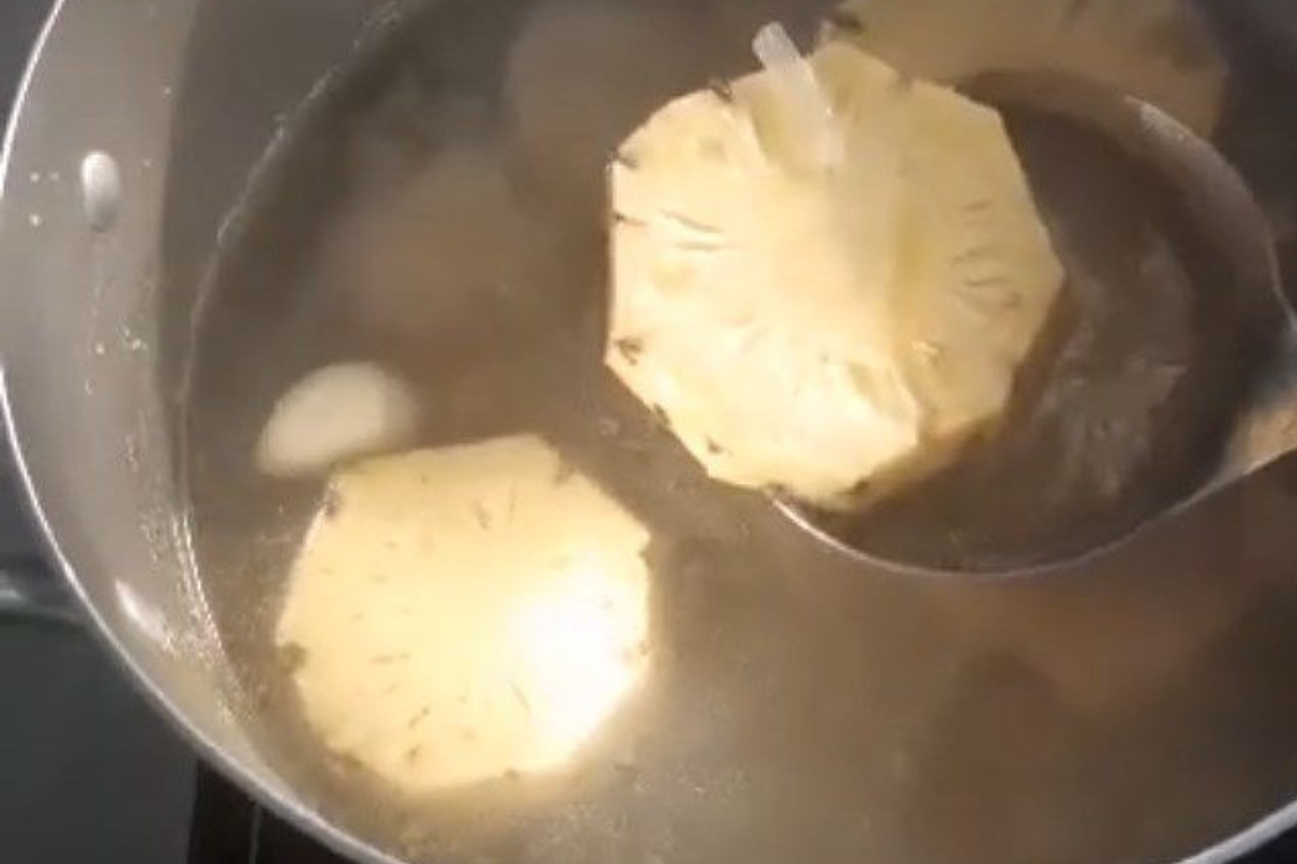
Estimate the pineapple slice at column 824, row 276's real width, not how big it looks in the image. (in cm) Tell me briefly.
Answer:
Maybe 8.2 cm.
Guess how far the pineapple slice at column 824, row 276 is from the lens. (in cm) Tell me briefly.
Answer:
Roughly 63.7 cm.
